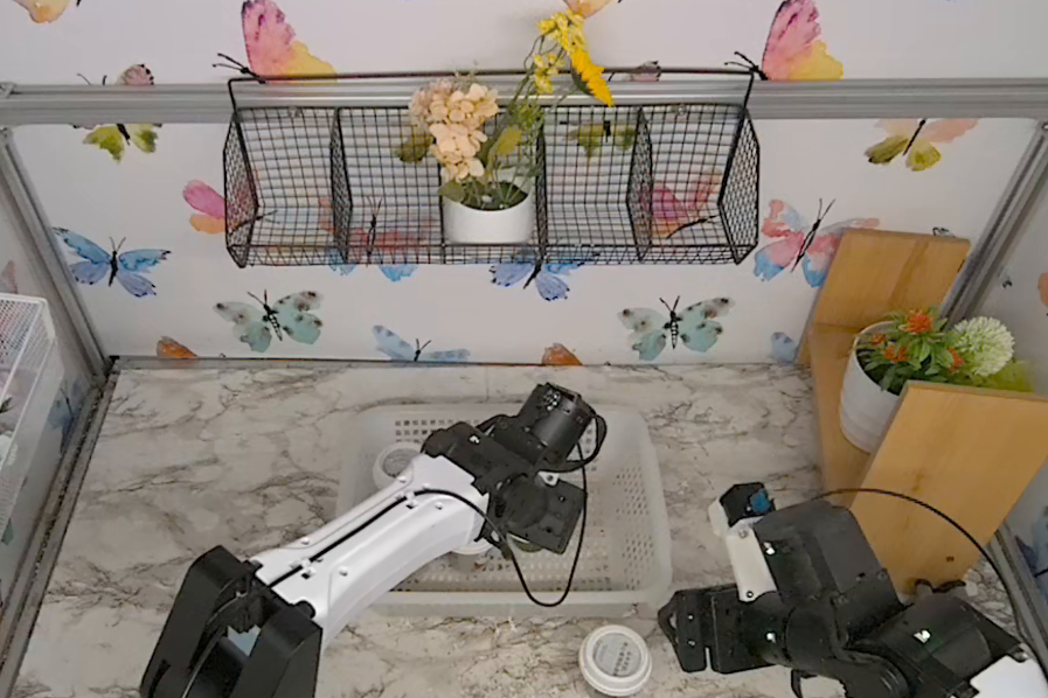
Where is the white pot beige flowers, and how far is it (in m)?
(486, 196), 0.940 m
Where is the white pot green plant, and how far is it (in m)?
(909, 346), 0.915 m
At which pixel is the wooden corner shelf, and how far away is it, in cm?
(956, 465), 85.1 cm
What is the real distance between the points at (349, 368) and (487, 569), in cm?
39.8
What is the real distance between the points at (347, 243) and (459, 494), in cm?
47.4
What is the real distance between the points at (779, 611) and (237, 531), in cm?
65.1
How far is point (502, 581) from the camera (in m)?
1.02
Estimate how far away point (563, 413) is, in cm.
72.0
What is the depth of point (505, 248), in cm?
92.6
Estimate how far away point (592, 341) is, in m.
1.23
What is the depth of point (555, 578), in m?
1.02
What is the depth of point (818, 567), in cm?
59.7
